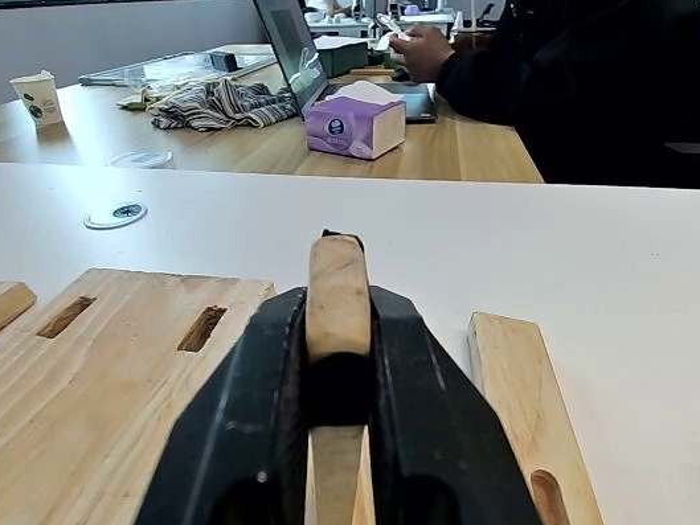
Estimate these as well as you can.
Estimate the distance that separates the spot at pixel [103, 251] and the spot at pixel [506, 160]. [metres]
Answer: approximately 0.486m
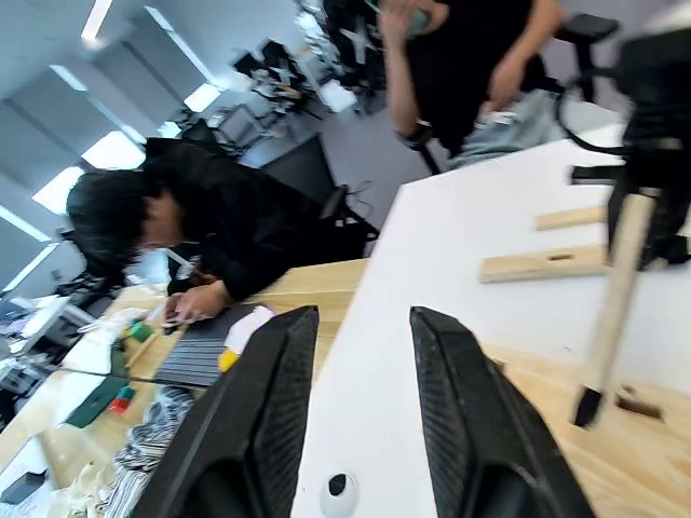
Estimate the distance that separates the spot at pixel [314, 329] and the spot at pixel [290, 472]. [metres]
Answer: approximately 0.037m
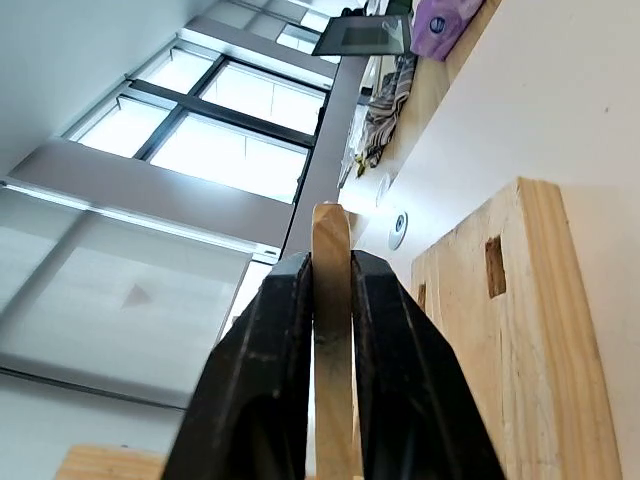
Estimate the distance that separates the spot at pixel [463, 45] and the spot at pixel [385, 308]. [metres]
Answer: approximately 0.490m
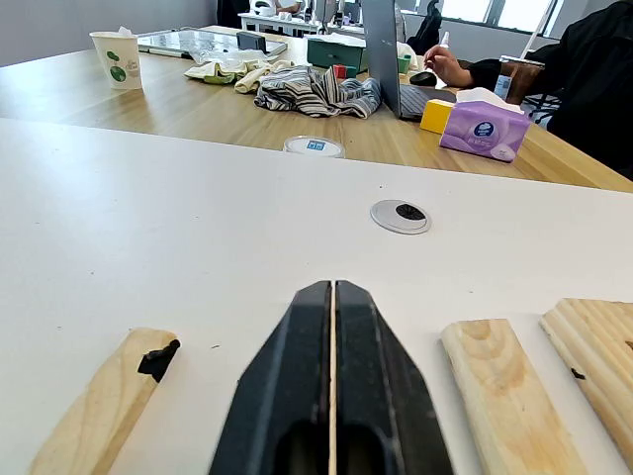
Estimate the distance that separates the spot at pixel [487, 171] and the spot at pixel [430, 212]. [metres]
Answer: approximately 0.216m
